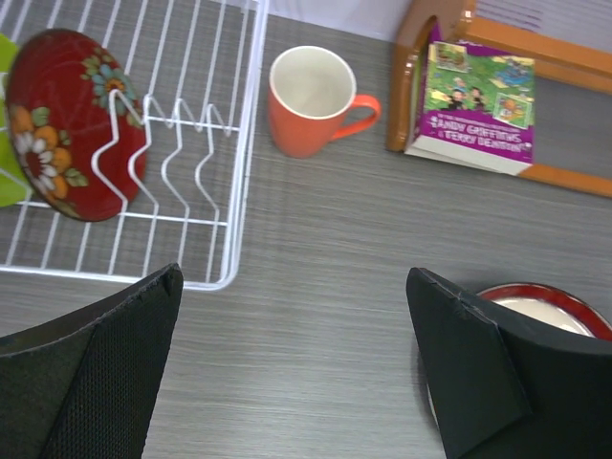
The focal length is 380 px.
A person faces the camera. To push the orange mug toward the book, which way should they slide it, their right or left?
left
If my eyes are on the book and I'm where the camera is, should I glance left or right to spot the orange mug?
left
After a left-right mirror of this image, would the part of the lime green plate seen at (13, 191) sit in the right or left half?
right
